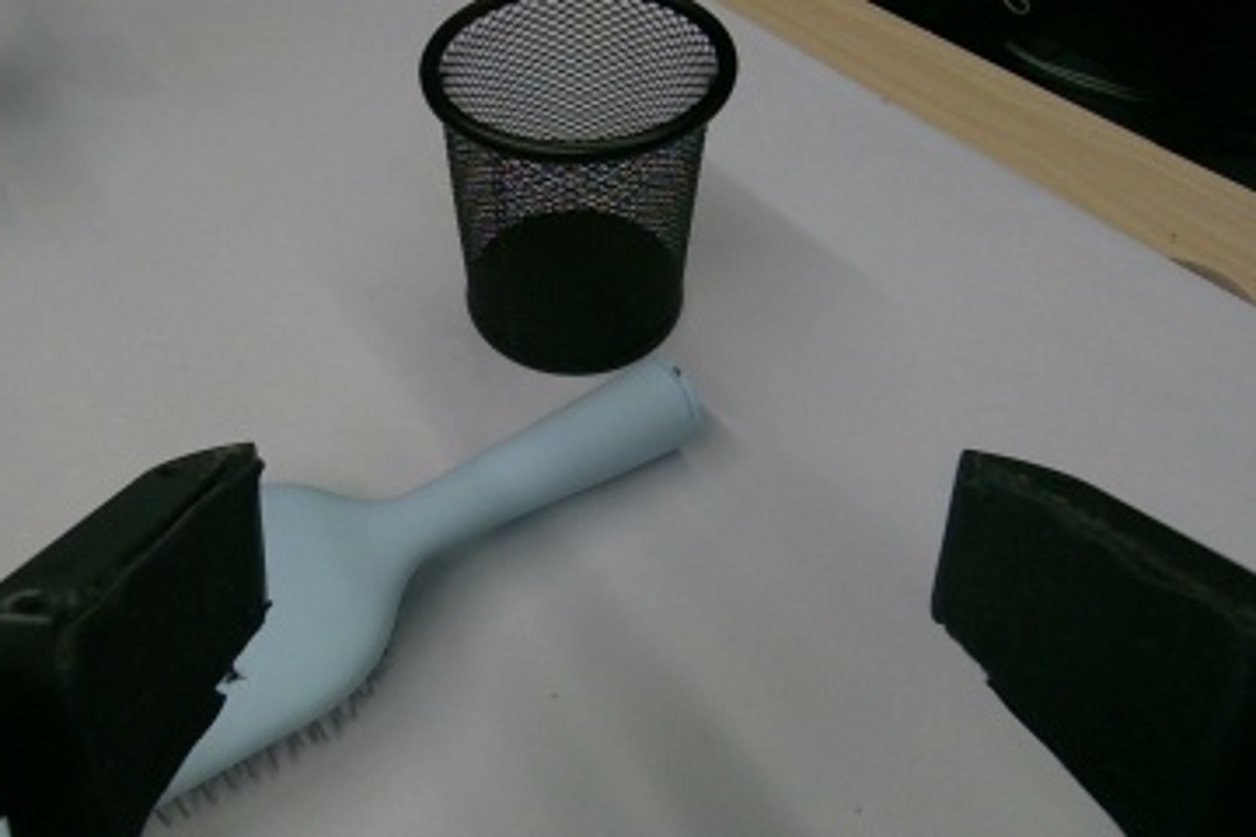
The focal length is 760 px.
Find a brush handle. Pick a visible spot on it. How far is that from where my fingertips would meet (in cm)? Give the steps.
Where the fingertips would meet: pixel (582, 462), depth ≈ 11.2 cm
Brush handle: pixel (633, 420), depth ≈ 23.3 cm
Ahead = object depth - fingertip depth = 23.3 - 11.2 = 12.1 cm
Right of the fingertips ≈ 2.5 cm
Down from the fingertips ≈ -0.6 cm
Distance = sqrt(ahead^2 + right^2 + down^2) = sqrt(12.1^2 + 2.5^2 + (-0.6)^2) = 12.4 cm
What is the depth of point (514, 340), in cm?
27.1
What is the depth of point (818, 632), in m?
0.218
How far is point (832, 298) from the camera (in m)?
0.288
